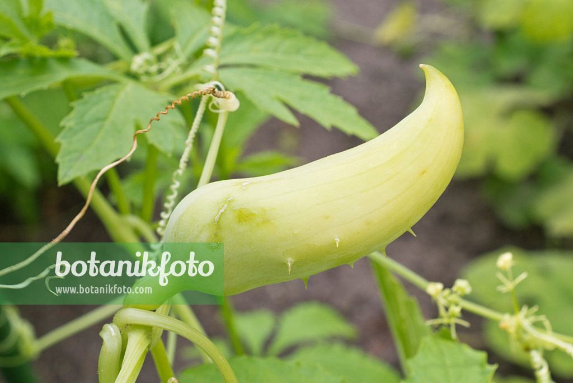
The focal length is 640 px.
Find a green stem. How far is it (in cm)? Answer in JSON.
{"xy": [78, 182], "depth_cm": 13.4}
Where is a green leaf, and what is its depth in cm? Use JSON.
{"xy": [296, 98], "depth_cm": 13.5}
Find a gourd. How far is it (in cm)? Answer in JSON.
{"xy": [329, 200], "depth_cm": 8.7}
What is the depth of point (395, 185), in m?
0.09
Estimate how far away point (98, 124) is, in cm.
12.1
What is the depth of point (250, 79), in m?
0.14
